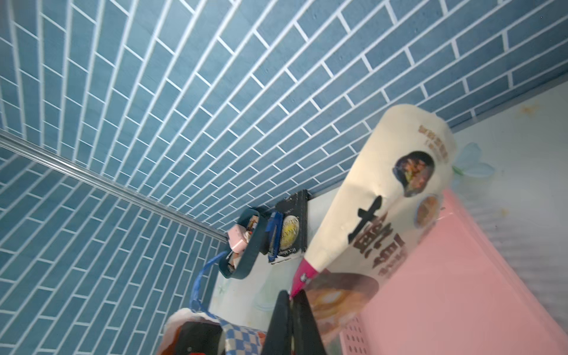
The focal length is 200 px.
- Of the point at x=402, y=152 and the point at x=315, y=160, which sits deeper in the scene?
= point at x=315, y=160
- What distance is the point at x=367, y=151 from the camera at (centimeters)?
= 9.4
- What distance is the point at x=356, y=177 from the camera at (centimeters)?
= 9.2
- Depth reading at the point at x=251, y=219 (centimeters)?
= 78.3
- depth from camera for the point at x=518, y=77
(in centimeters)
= 37.8
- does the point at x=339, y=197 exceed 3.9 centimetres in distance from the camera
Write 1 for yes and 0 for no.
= 1
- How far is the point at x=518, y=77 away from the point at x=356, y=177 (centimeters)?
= 53.3
